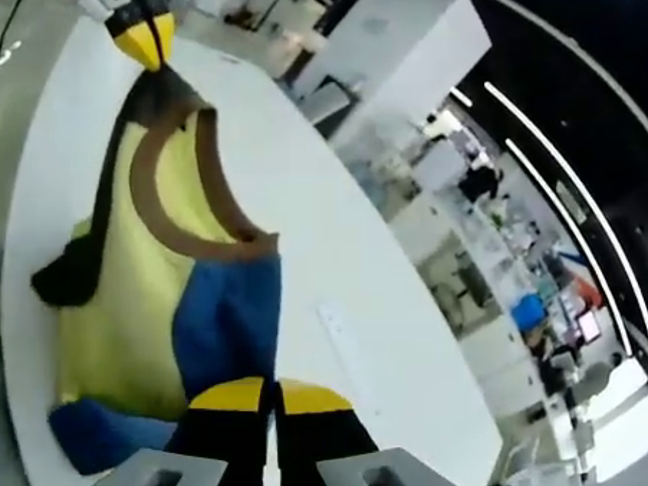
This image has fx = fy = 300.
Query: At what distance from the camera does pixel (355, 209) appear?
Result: Around 1116 mm
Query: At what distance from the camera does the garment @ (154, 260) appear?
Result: Around 160 mm
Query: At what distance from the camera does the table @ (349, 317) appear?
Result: Around 698 mm
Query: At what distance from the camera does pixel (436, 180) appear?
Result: Around 2411 mm
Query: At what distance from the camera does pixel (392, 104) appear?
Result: Around 2780 mm
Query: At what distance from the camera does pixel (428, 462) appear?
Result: Around 556 mm
